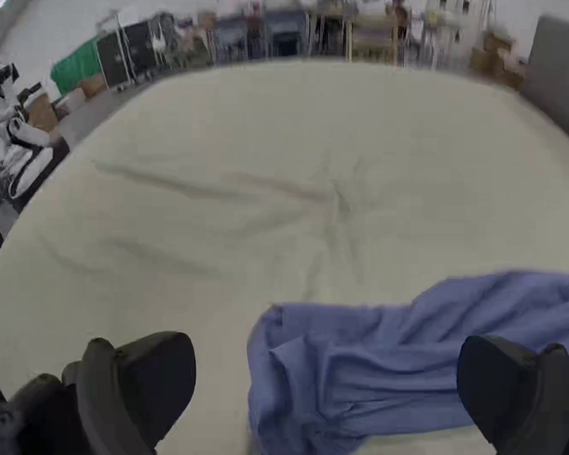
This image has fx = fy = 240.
<question>What's the camera's distance to point 218,229? I need it in metres.</question>
<answer>0.35 meters</answer>
<question>Please compute the straight-line distance between point 196,44 and point 241,148. I need it in metres.</question>
<answer>3.72 meters</answer>
<question>What depth does the camera see point 225,40 at? I need it in metres.</question>
<answer>2.48 meters</answer>
<question>Which one is closer to the lens, point 196,44 or point 308,138, in this image?</question>
<answer>point 308,138</answer>
<question>What is the distance between the camera and point 492,48? I need it in metres.</question>
<answer>2.81 meters</answer>
<question>Which has the larger distance to the camera, point 405,18 or point 241,148?</question>
<answer>point 405,18</answer>
<question>For the log: distance between point 492,48 and point 225,40? I need it in metres.</question>
<answer>5.35 meters</answer>
